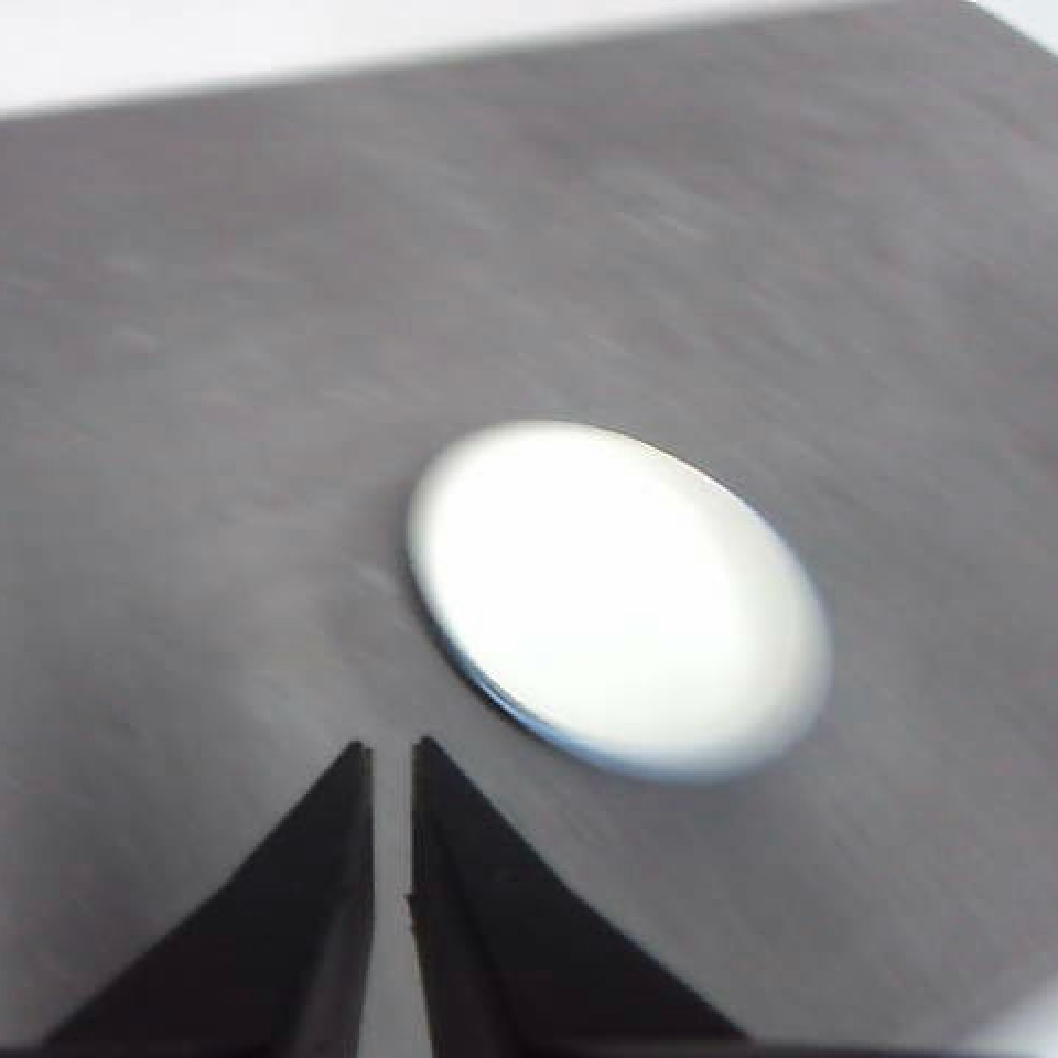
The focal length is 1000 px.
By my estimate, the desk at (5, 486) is 21.9 inches from the camera.
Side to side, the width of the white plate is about 9.5 inches.
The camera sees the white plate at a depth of 21.2 inches.
